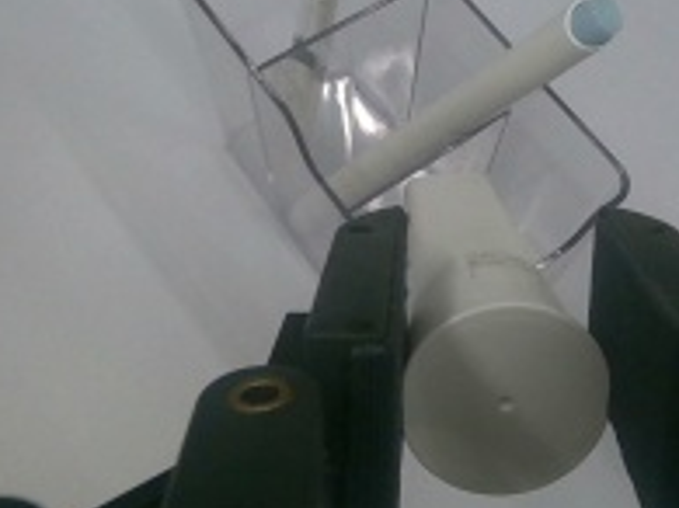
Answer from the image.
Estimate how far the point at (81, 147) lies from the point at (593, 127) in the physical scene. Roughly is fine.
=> around 20 centimetres
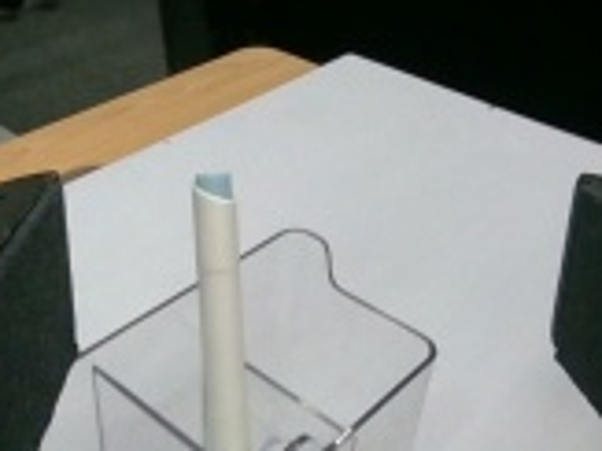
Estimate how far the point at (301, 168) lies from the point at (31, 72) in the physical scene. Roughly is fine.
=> around 185 centimetres
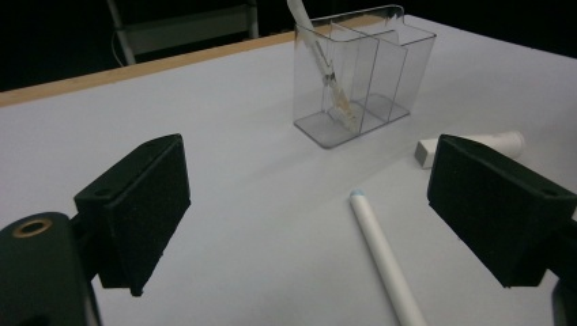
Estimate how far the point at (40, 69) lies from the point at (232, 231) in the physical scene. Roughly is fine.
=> around 199 centimetres
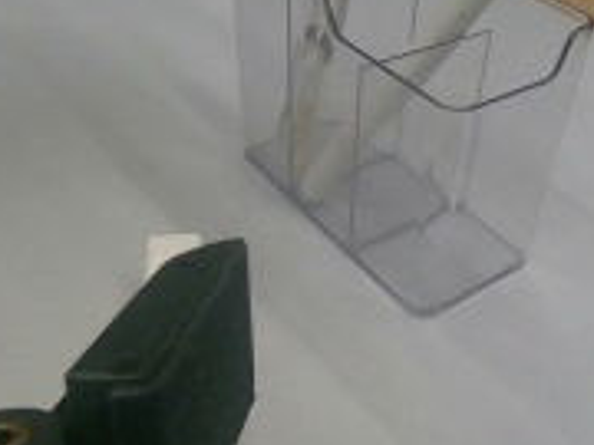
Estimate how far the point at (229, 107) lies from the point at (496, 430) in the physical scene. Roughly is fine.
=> around 21 centimetres
